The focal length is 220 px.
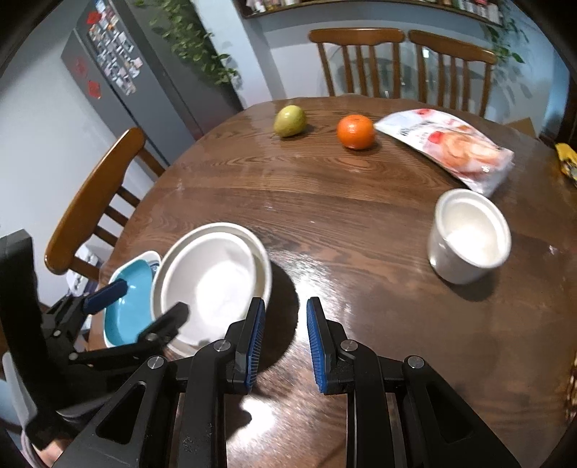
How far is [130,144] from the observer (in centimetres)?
44.7

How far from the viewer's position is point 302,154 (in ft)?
1.131

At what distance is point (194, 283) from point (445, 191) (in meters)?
0.344

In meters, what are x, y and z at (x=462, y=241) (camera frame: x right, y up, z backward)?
(0.190, 0.006, -0.186)

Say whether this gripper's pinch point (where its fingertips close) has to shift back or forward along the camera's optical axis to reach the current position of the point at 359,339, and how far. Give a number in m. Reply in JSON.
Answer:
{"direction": "forward", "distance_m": 0.061}

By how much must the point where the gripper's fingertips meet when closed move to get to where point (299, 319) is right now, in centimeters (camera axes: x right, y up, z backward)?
(1.2, -3.7, -8.8)

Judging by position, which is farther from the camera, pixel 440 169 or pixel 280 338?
pixel 440 169

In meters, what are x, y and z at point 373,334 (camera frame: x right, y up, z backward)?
(0.083, -0.083, -0.189)

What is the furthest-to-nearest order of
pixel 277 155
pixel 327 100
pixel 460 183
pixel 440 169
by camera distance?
pixel 327 100
pixel 277 155
pixel 440 169
pixel 460 183

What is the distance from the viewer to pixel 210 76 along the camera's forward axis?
0.926m

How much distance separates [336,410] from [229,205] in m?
0.303

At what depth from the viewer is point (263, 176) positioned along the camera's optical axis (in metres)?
0.341

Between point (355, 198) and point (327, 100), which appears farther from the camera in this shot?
point (327, 100)

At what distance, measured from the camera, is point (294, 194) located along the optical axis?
30.2cm

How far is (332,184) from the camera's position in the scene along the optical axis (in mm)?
294

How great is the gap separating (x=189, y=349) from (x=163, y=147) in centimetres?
141.4

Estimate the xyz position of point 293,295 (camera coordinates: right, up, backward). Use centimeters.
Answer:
(0.8, -5.2, -23.2)

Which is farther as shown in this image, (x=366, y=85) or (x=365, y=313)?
(x=366, y=85)

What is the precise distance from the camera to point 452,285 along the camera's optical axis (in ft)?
0.603

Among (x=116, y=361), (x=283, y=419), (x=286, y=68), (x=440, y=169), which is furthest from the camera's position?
(x=286, y=68)

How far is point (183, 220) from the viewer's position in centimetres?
34.8

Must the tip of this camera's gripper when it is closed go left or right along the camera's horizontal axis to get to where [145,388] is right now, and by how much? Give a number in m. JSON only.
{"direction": "left", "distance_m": 0.048}

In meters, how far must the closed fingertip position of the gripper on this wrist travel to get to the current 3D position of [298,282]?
0.109

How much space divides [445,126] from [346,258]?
0.283 metres

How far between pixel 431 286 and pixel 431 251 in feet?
0.117

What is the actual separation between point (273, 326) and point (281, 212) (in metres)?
0.149

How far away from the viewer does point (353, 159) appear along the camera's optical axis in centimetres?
30.9
